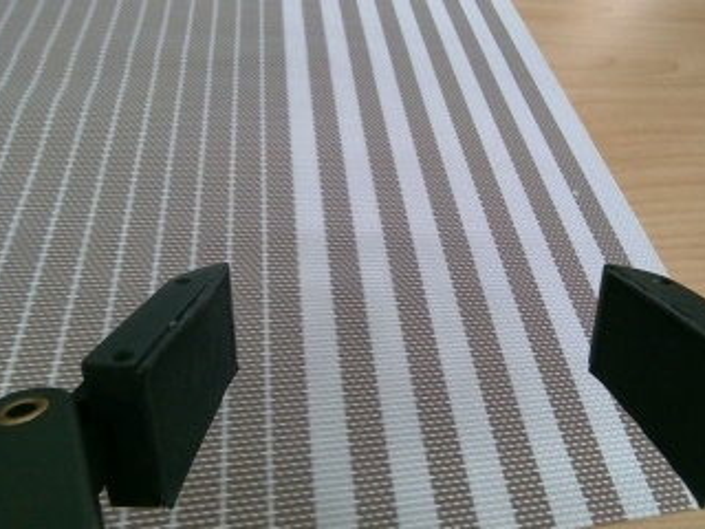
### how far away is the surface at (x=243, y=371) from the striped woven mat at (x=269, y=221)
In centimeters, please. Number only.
6.1

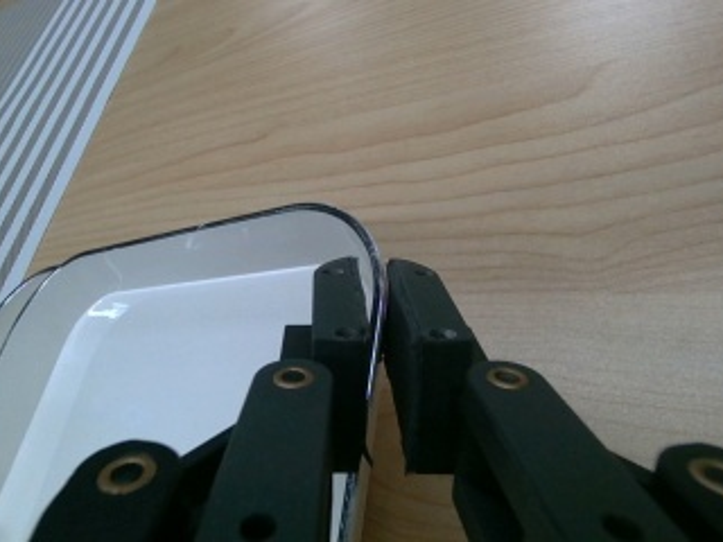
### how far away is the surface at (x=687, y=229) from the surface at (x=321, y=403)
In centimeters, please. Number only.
11.6

